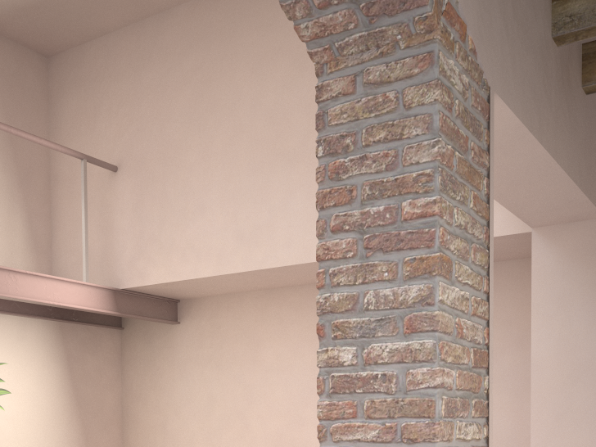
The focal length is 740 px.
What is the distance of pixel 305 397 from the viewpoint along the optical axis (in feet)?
18.7

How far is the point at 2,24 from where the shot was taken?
21.4ft

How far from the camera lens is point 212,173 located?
5758 millimetres

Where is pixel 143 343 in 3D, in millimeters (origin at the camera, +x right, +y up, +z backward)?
(-1408, -1057, -6771)

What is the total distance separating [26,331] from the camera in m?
6.10

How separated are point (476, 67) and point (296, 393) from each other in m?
3.76

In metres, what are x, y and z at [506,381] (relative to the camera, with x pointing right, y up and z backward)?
(1.40, -1.02, -4.88)

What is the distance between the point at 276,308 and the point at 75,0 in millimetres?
2643

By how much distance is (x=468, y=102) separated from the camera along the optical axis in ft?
7.96

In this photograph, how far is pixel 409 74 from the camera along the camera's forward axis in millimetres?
2265

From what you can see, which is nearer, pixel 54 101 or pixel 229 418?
pixel 229 418

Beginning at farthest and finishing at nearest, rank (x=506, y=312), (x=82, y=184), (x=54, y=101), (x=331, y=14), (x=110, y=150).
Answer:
(x=54, y=101) > (x=110, y=150) > (x=82, y=184) > (x=506, y=312) > (x=331, y=14)

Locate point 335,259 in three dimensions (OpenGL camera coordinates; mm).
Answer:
(111, -104, -2276)

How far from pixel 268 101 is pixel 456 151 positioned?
3.42 metres

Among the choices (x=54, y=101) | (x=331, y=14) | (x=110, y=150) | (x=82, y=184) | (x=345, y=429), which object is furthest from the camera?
(x=54, y=101)

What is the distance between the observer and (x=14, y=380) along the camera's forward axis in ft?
19.4

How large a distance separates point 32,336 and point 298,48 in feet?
9.96

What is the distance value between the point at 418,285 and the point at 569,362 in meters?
2.26

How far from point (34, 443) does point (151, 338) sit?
54.8 inches

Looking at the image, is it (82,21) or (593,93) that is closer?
(593,93)

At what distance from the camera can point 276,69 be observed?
561 cm

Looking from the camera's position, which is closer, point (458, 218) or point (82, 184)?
point (458, 218)

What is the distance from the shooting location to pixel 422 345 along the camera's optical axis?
2054 millimetres
